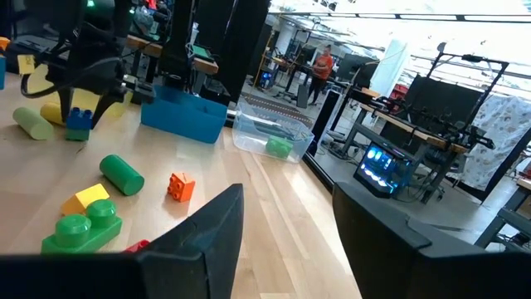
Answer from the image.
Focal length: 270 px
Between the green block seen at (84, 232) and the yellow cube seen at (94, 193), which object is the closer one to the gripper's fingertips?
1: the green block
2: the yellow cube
1
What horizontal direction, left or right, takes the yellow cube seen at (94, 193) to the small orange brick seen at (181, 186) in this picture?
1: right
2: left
1
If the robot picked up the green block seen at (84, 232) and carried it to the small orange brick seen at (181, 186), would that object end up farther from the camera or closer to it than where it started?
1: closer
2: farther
2
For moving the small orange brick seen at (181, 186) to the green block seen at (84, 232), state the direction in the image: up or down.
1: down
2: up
1
